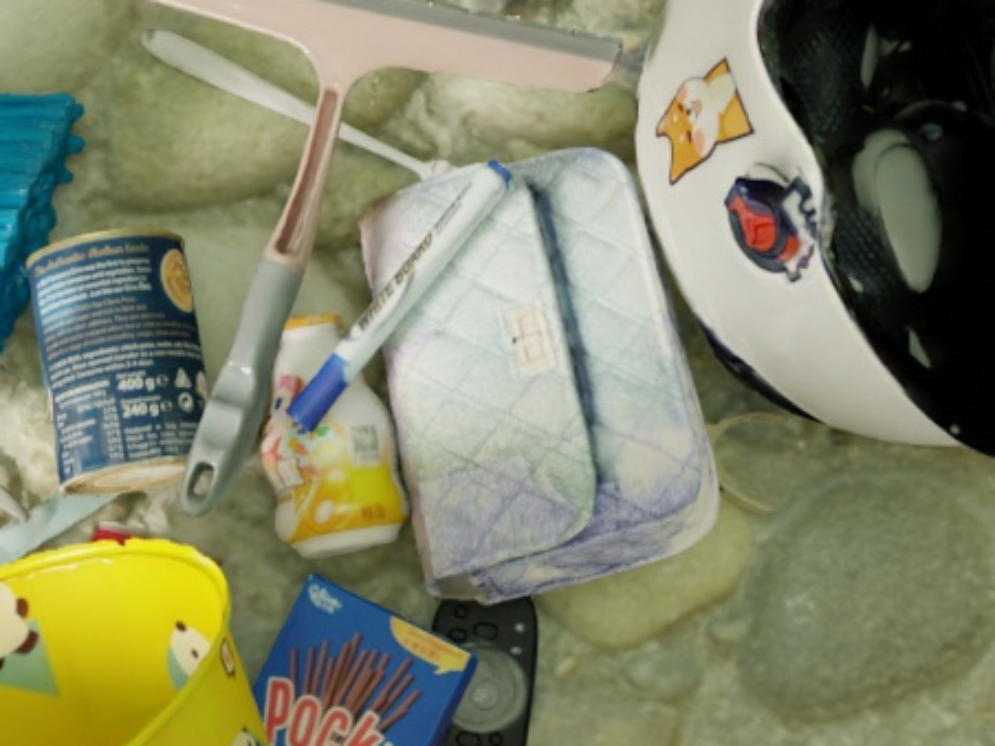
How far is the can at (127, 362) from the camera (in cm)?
93.0
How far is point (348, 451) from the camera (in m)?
0.90
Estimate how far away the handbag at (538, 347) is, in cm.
90.8
